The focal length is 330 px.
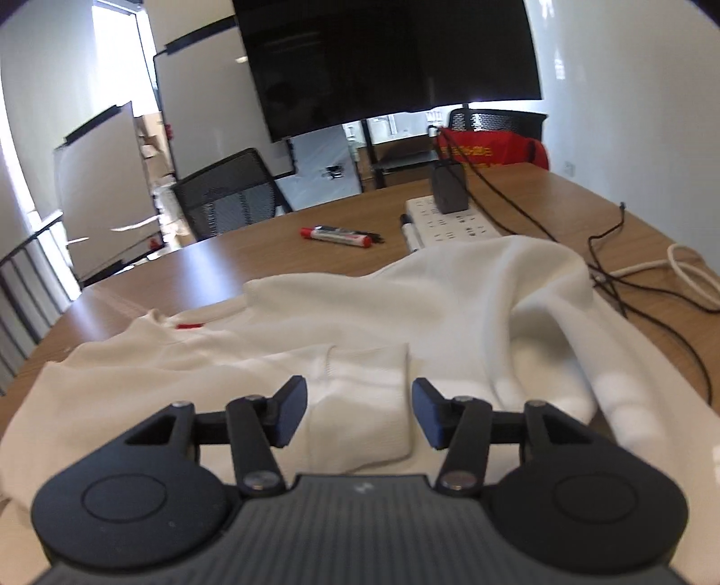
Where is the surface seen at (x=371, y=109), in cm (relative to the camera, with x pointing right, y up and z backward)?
(2.7, 76.6, -110.0)

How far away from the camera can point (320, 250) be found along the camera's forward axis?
0.447 meters

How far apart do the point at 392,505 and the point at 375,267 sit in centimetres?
33.6

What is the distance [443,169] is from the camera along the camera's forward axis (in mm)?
413

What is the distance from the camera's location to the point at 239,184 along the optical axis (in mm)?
1098

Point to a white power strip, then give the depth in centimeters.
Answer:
(454,223), 39.4 centimeters

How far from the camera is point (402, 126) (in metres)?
1.547

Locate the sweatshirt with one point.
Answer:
[341,324]

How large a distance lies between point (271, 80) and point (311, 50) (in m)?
0.186

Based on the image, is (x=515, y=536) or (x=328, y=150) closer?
(x=515, y=536)

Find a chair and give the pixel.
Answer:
[228, 199]

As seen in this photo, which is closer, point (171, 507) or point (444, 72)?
point (171, 507)

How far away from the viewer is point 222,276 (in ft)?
1.496

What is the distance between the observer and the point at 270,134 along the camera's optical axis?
1.107 meters

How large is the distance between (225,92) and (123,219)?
68.5 centimetres

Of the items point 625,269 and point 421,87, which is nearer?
point 625,269

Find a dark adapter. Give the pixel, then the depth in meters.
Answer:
(450,189), 0.416 meters

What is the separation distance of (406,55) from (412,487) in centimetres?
136.8

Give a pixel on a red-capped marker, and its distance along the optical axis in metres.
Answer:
(337, 237), 0.450 metres

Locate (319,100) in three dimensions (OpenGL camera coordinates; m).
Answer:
(-0.167, 0.785, -1.052)

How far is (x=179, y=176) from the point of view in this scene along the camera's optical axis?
119.4cm

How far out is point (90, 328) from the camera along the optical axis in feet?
1.473
